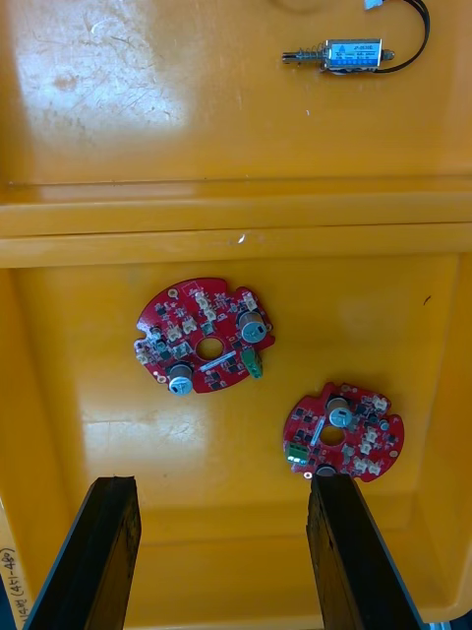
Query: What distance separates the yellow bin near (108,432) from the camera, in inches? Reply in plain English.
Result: Relative to the camera, the yellow bin near (108,432) sits at a depth of 11.8 in.
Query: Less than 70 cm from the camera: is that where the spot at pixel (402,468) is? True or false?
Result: true
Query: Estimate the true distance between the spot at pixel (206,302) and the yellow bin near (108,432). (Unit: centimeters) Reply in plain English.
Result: distance from the spot at pixel (206,302) to the yellow bin near (108,432) is roughly 13.6 cm
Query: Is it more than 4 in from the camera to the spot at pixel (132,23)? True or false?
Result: true
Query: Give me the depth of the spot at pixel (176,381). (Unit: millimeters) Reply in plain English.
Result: The distance between the lens and the spot at pixel (176,381) is 260 mm.
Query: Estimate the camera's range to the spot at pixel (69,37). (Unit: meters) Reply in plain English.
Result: The spot at pixel (69,37) lies at roughly 0.208 m from the camera.
